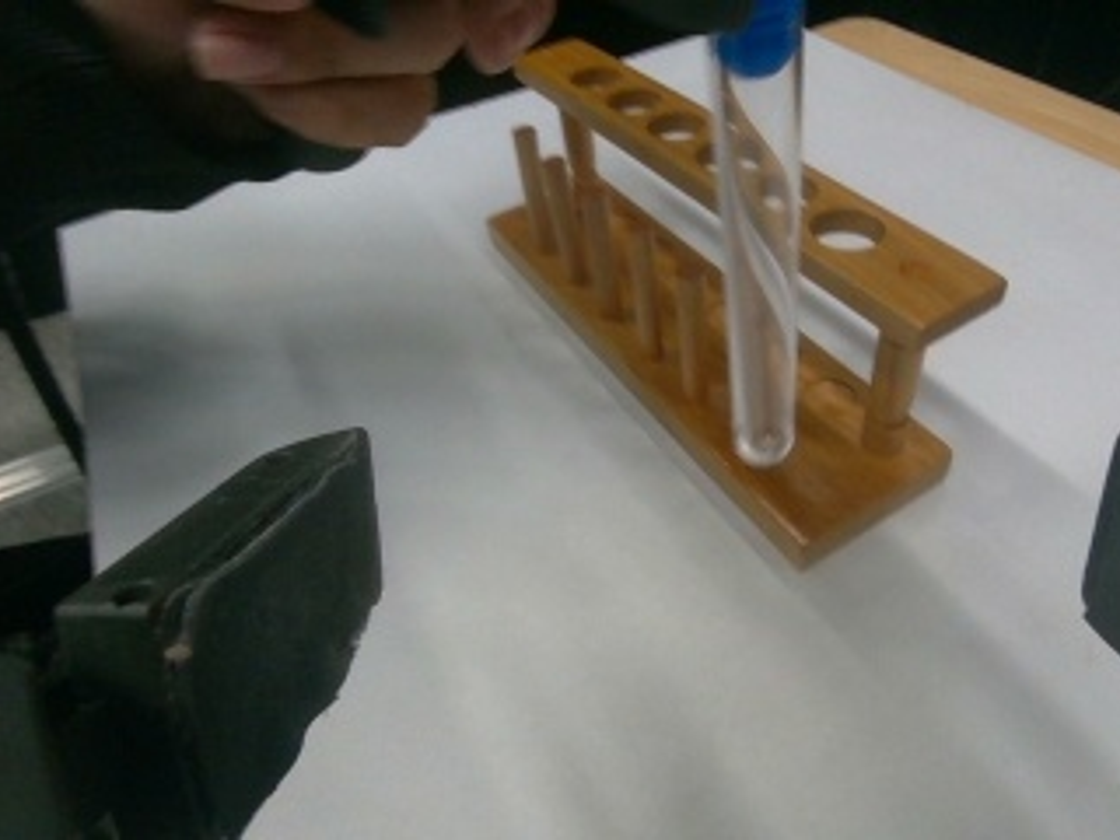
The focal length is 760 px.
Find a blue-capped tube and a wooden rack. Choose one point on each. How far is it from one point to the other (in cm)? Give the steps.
Blue-capped tube: at (754, 50), depth ≈ 11.1 cm
Wooden rack: at (873, 463), depth ≈ 25.7 cm
Offset in the image plane ≈ 9.1 cm
Depth offset = 25.7 - 11.1 = 14.6 cm
Total distance = √(offset in the image plane² + depth offset²) = √(9.1² + 14.6²) = 17.2 cm
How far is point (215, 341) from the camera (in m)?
0.35
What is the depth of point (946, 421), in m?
0.29
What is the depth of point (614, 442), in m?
0.29
